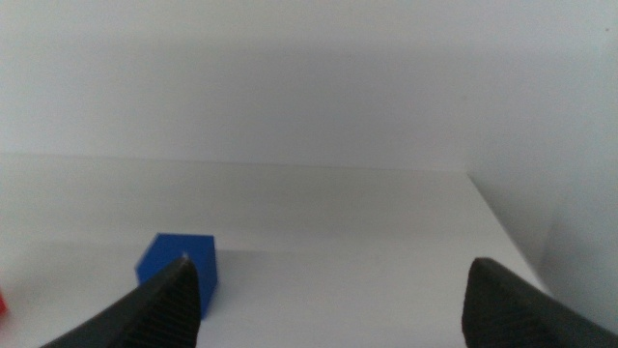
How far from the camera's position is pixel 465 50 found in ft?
1.903

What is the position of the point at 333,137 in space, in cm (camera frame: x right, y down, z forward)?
(4.6, -5.7, 64.3)

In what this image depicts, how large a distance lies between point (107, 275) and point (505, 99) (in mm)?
540

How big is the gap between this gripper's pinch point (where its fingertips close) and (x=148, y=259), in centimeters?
28.1

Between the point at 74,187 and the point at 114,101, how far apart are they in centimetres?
13.5

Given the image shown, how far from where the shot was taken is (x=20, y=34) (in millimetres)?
599

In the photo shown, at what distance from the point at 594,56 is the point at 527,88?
89mm

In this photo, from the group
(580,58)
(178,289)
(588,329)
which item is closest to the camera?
(588,329)

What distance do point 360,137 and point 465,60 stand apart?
0.571 feet

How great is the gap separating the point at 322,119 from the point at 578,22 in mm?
352

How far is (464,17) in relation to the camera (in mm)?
563

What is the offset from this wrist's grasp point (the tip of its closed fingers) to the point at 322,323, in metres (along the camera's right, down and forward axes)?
(0.009, 0.092, 0.249)

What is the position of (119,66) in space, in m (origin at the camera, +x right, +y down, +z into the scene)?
(-0.256, -0.153, 0.612)

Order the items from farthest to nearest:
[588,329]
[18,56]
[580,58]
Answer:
[18,56], [580,58], [588,329]

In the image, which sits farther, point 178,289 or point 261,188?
point 261,188

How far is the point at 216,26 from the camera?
0.583 meters

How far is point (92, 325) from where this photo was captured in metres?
0.081

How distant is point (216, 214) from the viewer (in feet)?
1.743

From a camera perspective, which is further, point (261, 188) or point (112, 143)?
point (112, 143)

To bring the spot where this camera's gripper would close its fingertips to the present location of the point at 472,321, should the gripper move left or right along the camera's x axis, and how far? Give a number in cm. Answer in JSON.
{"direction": "right", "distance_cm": 3.7}

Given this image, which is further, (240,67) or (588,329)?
(240,67)

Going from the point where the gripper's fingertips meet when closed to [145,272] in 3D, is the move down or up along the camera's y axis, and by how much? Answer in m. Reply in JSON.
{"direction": "down", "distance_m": 0.044}

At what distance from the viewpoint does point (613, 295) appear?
0.522 meters

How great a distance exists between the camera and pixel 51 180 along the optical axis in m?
0.602

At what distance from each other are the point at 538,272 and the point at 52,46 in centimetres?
80.3

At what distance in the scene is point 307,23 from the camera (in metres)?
0.576

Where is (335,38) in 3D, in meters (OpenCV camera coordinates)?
(0.044, -0.184, 0.582)
